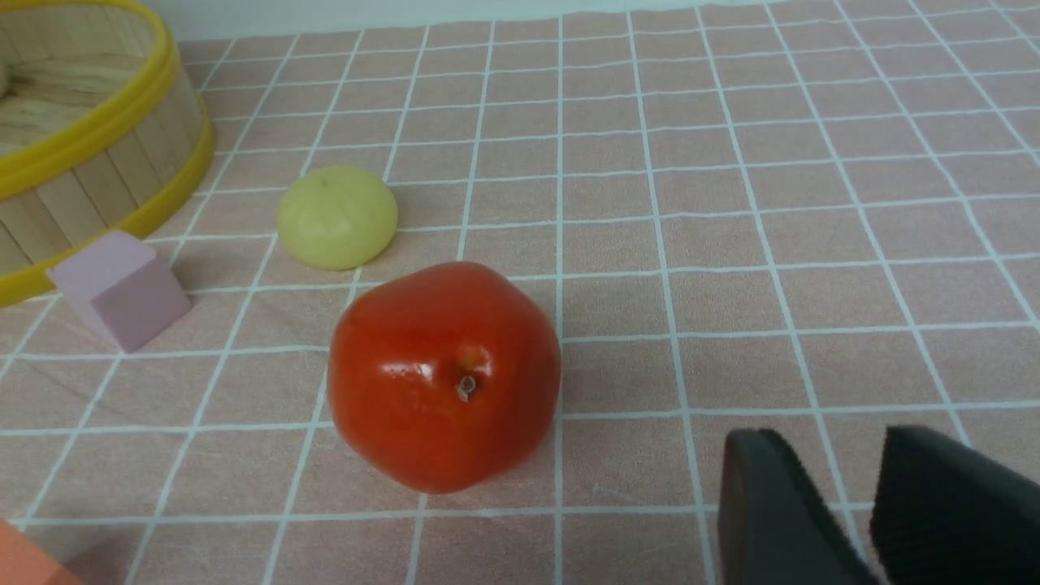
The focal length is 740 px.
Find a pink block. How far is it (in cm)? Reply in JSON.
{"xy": [117, 283], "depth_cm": 30.8}
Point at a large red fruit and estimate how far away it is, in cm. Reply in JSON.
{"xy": [445, 346], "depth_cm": 21.9}
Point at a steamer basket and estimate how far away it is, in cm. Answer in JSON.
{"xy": [106, 128], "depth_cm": 35.3}
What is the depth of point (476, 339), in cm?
22.2
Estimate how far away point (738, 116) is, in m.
0.427
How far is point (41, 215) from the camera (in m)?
0.341
